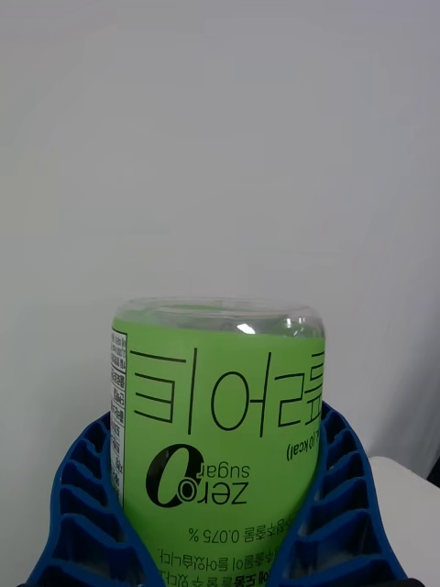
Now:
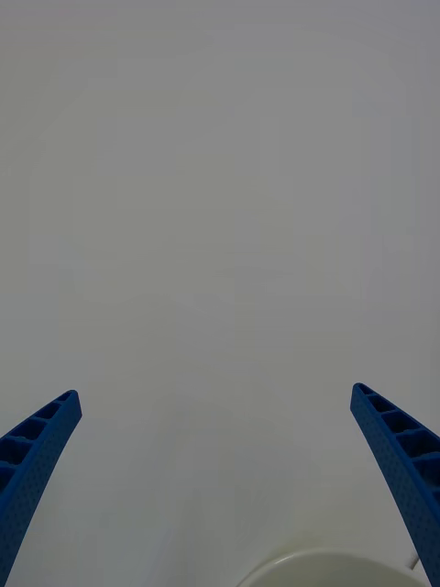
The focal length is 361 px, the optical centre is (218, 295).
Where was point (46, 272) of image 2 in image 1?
out of view
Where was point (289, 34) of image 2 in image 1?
out of view
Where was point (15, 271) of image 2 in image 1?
out of view
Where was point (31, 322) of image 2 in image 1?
out of view
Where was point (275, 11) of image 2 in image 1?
out of view
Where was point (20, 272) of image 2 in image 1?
out of view
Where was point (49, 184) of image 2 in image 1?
out of view
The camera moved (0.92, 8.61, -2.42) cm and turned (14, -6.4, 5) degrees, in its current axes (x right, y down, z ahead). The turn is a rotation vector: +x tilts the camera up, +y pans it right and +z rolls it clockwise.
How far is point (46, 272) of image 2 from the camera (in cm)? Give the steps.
Match in image 1: out of view, so can't triangulate
Estimated depth ≈ 27.2 cm
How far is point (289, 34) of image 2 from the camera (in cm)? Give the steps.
Match in image 1: out of view, so can't triangulate
Estimated depth ≈ 38.3 cm
